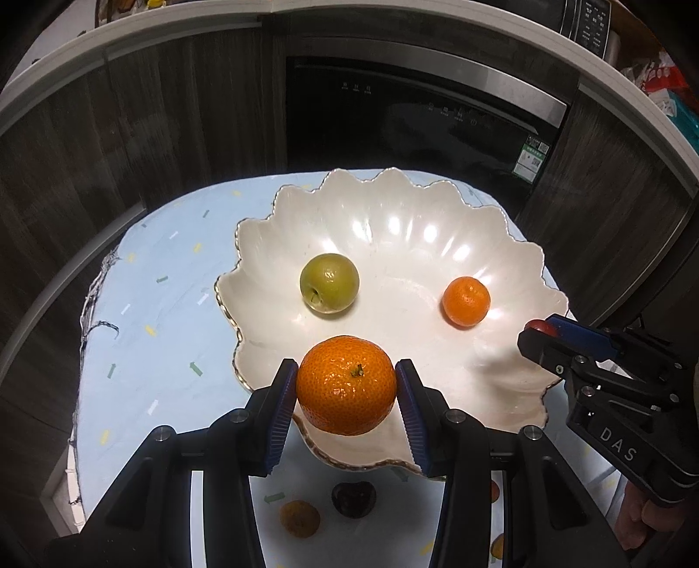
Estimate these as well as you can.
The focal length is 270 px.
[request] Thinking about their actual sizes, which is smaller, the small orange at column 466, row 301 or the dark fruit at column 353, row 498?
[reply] the dark fruit
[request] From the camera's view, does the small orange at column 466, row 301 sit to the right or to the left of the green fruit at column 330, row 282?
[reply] right
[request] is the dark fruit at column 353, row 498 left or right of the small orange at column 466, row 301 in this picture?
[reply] left
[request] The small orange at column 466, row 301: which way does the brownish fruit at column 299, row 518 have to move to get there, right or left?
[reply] right
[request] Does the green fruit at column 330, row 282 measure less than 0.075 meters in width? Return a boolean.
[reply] true
